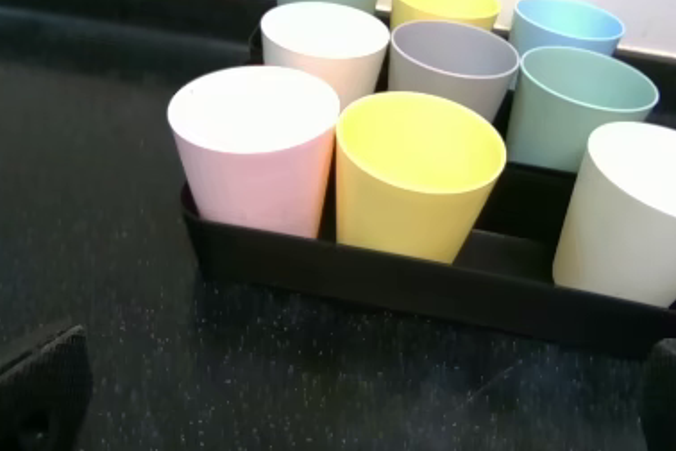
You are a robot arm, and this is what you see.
Suppose the yellow cup near (421, 151) leans over sideways onto the teal cup near (567, 108). Which side of the yellow cup near (421, 151) should be propped, right or left, camera's view? Return JSON.
=> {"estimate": "right"}
Reading this photo right to left, which comes first, the yellow cup near (421, 151) or the teal cup near (567, 108)? Return JSON.
=> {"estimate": "the teal cup"}
